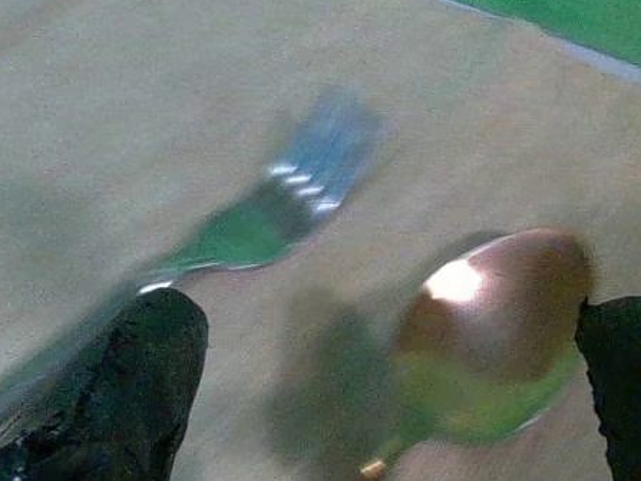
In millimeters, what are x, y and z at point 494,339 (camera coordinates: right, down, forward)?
(39, 22, 125)

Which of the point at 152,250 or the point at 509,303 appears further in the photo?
the point at 152,250

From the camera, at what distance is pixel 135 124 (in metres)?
0.191

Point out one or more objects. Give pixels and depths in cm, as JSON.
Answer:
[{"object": "gold spoon", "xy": [491, 320], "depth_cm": 12.8}]

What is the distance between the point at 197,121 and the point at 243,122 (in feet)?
0.049

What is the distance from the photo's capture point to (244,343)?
142mm

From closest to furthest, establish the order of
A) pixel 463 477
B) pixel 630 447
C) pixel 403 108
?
pixel 630 447 → pixel 463 477 → pixel 403 108

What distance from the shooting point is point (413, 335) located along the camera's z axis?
0.133 metres

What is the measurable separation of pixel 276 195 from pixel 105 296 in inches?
2.09

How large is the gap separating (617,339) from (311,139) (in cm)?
11.7

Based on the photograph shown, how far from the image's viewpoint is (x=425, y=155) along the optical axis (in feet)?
0.573

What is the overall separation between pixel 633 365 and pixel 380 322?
0.070 m

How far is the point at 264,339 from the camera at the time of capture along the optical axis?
0.467 ft

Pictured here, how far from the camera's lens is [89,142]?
0.188 metres

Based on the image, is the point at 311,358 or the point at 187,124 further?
the point at 187,124

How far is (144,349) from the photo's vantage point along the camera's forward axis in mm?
78

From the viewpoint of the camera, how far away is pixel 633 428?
0.260 ft

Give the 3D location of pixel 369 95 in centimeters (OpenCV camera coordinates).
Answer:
(1.6, -4.7, 19.2)
